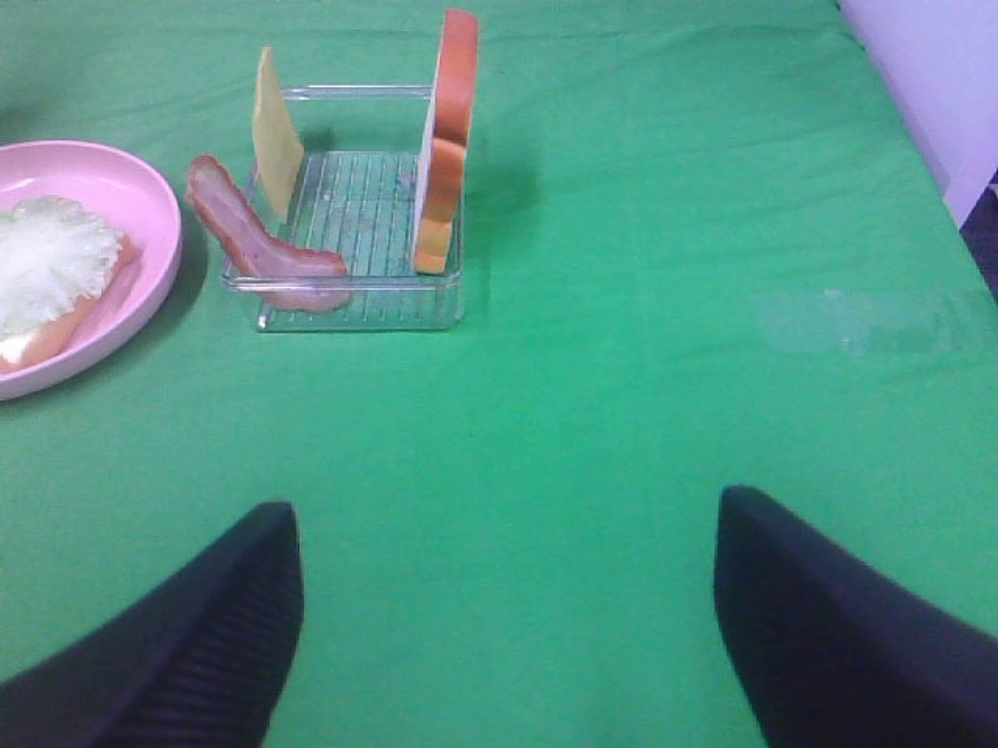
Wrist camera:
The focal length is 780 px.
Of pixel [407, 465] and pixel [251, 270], pixel [407, 465] is lower.
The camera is 354 mm above the table.
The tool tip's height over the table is 241 mm.
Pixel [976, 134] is 26 mm above the table.
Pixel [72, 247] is 27 mm above the table.
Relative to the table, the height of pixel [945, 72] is 35 mm.
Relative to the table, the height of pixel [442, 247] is 29 mm.
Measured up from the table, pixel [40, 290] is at 28 mm.
